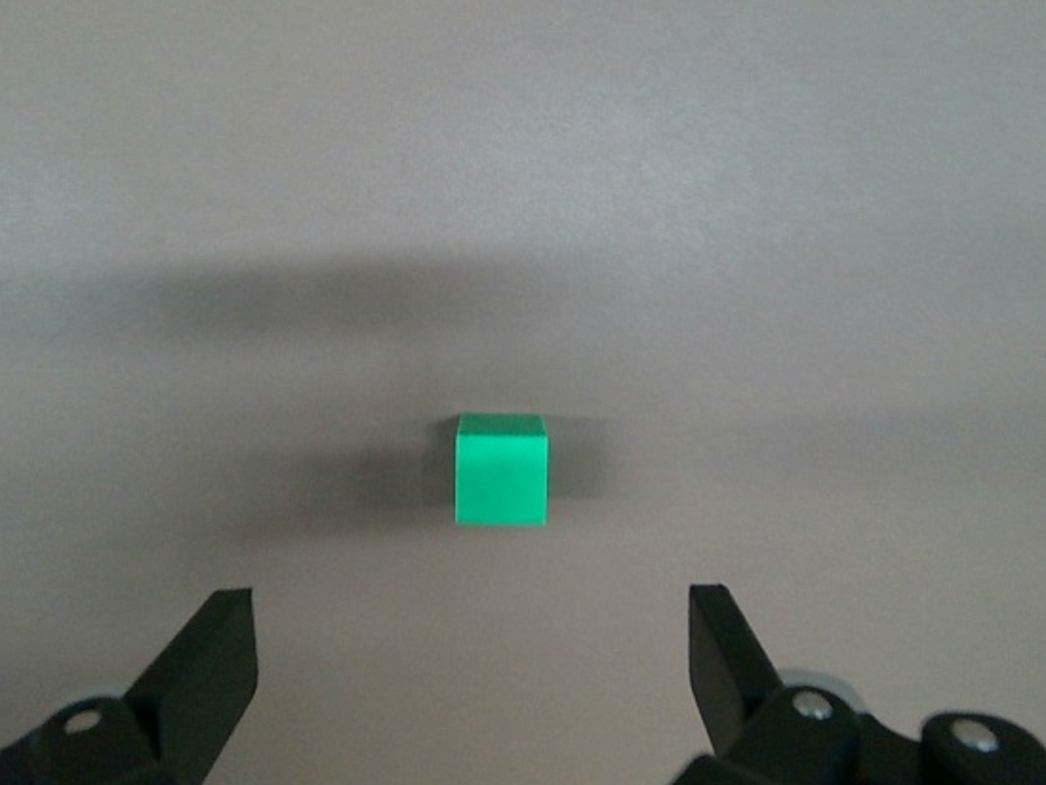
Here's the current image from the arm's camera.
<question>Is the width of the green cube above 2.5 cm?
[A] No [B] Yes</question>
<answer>[B] Yes</answer>
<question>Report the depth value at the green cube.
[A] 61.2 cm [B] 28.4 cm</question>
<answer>[B] 28.4 cm</answer>
